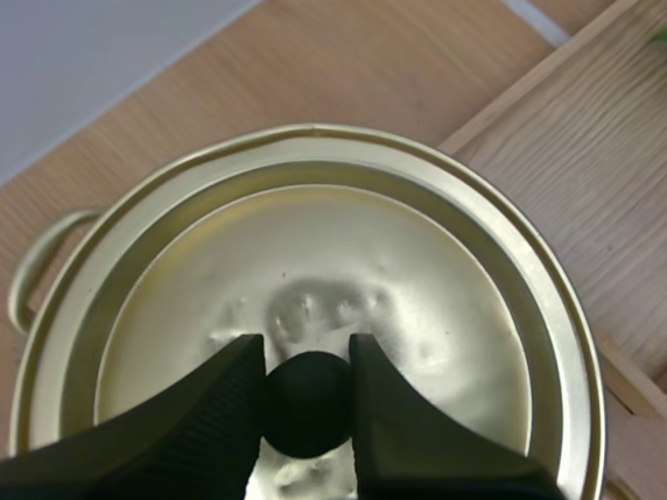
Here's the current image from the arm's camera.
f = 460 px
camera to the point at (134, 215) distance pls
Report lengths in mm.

145

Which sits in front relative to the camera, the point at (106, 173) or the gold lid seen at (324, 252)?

gold lid seen at (324, 252)

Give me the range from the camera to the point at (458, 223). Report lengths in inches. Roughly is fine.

6

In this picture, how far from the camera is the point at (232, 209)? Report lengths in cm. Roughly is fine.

15

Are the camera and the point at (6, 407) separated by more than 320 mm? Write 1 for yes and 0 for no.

0

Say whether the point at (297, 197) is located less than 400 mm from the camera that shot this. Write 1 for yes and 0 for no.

1

